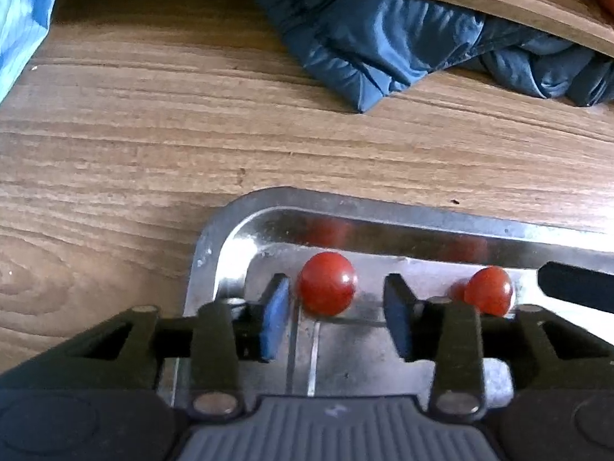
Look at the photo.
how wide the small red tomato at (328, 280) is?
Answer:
2 cm
